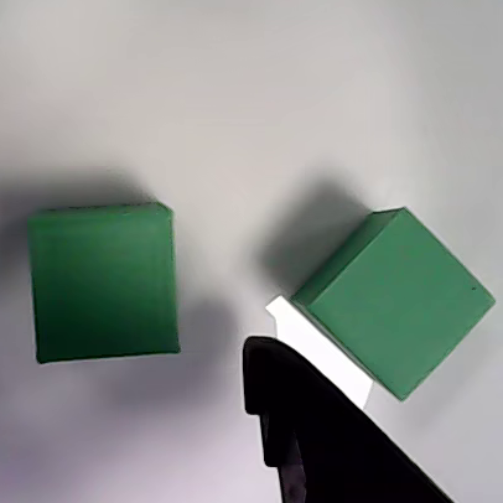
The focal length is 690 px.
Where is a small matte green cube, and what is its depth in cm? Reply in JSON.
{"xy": [102, 262], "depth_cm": 10.0}
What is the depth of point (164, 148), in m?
0.118
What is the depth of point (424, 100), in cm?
12.4
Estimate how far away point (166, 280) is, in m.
0.100
